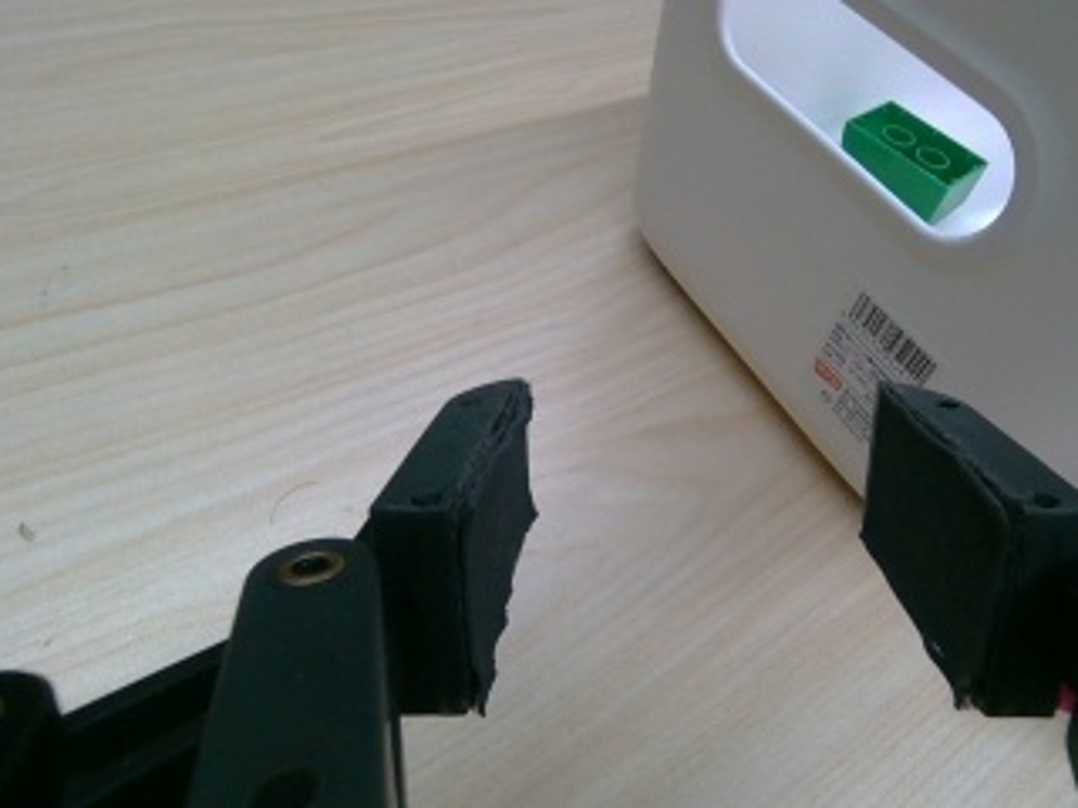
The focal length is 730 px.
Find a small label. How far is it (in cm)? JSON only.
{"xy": [870, 351], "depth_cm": 16.9}
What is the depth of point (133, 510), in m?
0.172
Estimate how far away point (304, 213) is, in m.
0.240
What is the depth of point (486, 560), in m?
0.081
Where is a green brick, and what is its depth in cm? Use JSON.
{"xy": [924, 166], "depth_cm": 26.8}
